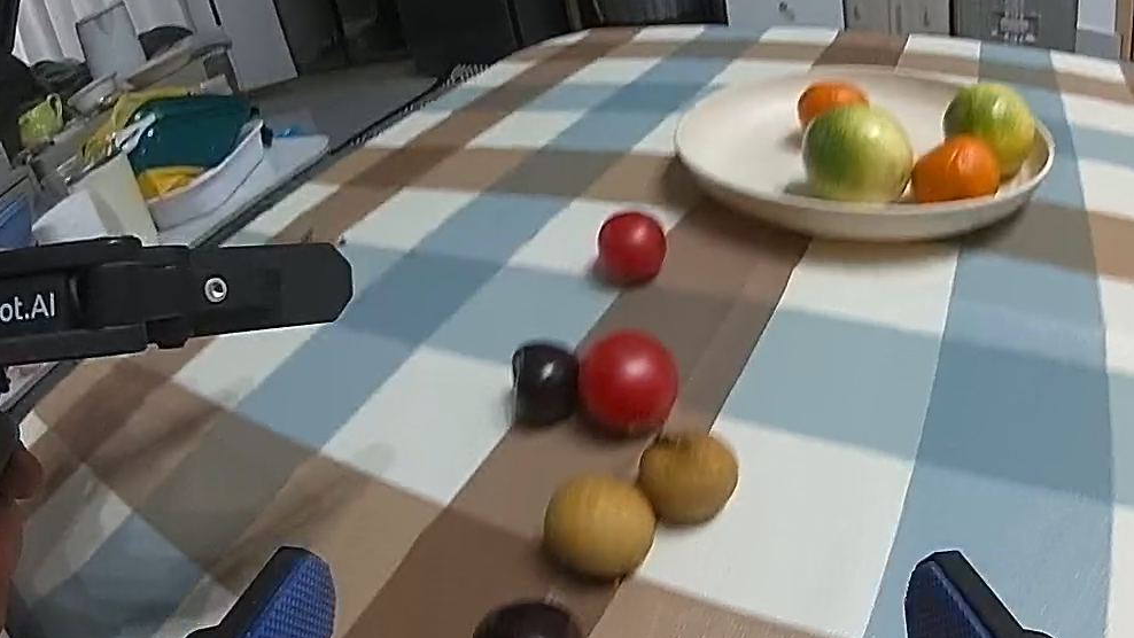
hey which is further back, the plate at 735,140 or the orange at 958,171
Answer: That's the plate.
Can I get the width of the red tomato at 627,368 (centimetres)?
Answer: Probably around 3.1 centimetres.
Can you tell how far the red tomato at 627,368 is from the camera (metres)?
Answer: The camera is 0.214 metres from the red tomato at 627,368.
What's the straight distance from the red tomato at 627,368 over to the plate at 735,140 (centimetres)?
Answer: About 21.7 centimetres apart.
